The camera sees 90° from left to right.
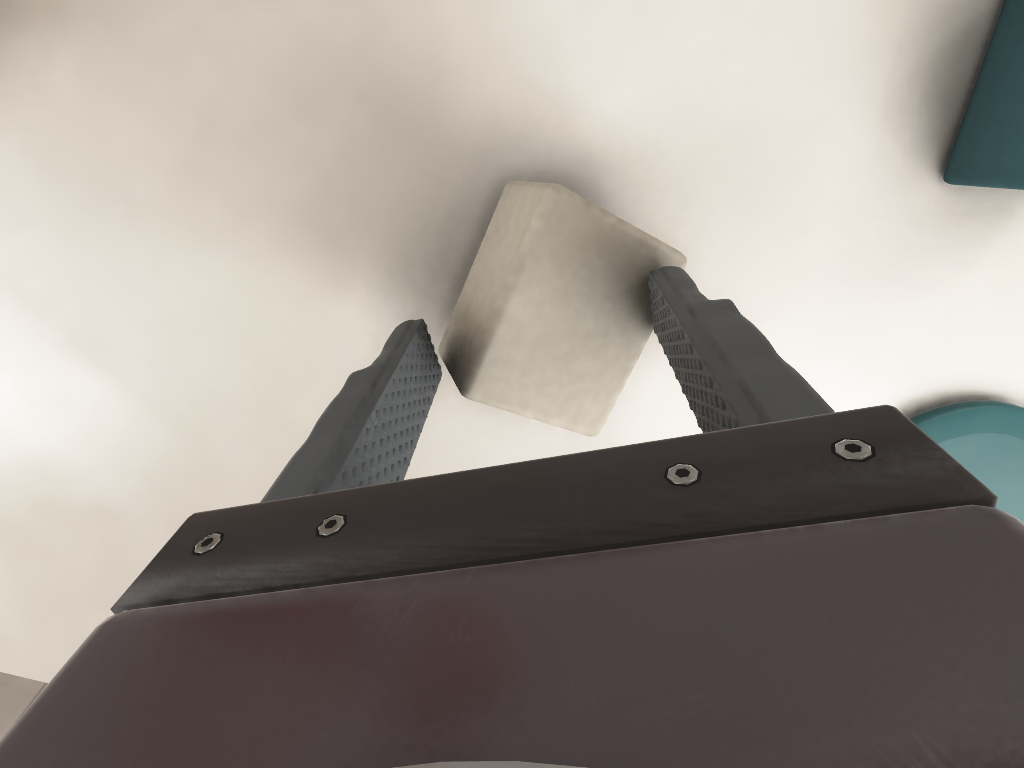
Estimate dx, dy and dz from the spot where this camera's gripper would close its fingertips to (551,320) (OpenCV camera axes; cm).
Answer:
(0.3, 0.0, -1.5)

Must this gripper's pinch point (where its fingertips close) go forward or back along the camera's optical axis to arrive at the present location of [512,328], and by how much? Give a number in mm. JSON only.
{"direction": "back", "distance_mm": 18}

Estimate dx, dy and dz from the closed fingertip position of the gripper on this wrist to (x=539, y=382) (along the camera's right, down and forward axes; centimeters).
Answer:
(0.0, 2.1, -0.8)

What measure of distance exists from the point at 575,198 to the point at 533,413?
72 mm

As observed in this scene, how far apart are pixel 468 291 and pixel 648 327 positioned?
0.068 metres

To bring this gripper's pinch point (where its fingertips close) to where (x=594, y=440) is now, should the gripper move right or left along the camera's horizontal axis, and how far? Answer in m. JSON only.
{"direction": "right", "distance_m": 0.033}

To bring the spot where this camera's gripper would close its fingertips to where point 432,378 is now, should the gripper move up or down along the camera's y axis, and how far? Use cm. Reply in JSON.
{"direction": "down", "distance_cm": 1.9}

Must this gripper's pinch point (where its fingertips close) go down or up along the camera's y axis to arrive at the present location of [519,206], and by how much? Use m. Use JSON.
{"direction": "up", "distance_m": 0.039}

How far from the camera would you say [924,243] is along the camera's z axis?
23.4cm

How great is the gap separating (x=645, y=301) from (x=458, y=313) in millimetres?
70

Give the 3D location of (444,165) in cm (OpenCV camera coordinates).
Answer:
(-2.7, -8.6, 20.2)

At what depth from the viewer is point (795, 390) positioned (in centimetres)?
9.5

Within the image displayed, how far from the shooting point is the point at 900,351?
25.7 centimetres

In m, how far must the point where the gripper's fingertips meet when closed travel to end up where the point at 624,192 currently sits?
0.075

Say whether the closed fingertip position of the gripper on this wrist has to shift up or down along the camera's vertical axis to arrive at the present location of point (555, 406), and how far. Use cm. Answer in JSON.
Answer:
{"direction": "down", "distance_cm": 2.9}

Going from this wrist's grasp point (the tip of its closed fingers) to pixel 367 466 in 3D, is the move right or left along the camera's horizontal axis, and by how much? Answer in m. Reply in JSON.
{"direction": "left", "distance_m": 0.044}

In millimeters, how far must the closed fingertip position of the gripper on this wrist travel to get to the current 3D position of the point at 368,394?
72

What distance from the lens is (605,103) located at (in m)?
0.198

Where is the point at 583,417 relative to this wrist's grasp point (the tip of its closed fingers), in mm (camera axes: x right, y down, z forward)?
(17, 33, 4)

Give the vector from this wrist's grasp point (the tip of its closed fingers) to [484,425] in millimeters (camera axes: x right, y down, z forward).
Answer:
(-23, 42, 68)
